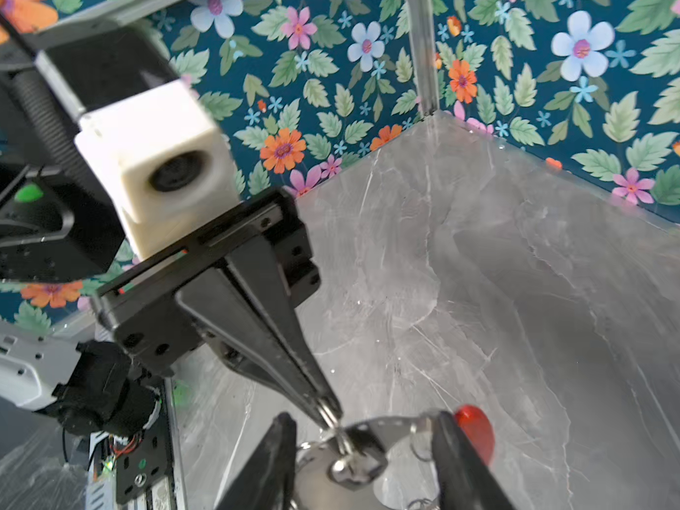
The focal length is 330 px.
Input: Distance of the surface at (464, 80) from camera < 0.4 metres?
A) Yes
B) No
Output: B
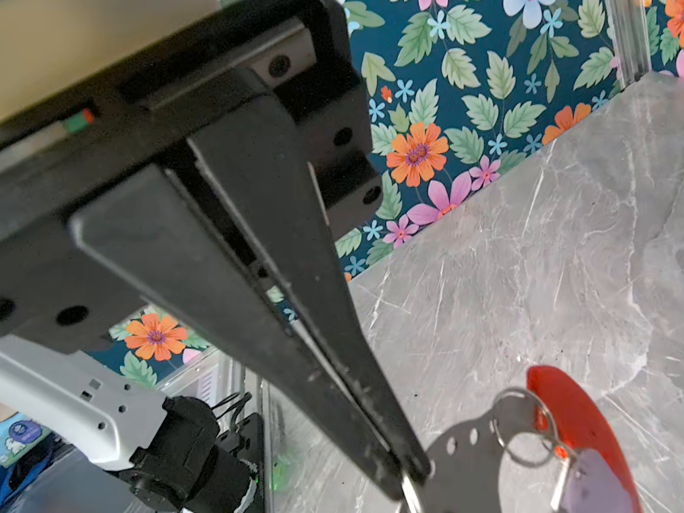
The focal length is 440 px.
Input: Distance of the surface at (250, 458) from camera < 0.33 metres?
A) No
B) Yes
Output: A
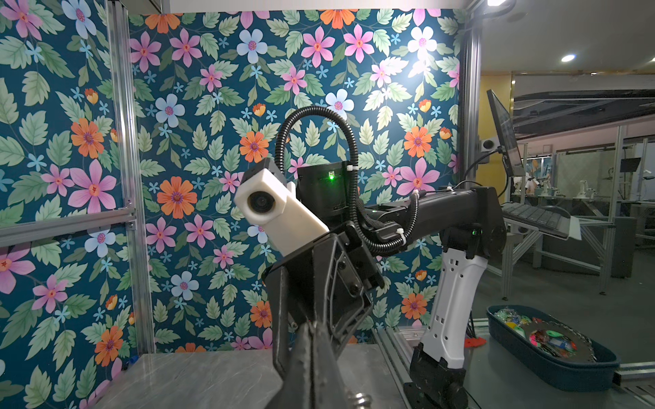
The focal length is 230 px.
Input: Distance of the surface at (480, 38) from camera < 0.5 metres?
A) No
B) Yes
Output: A
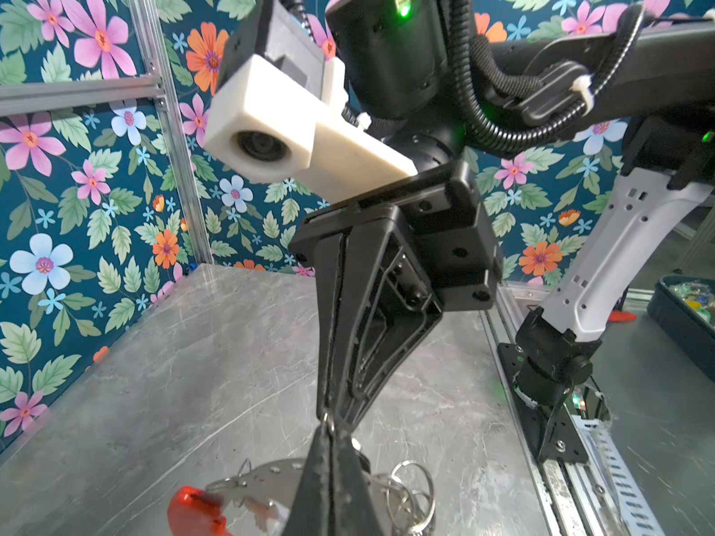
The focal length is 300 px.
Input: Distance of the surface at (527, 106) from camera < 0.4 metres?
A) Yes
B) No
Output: A
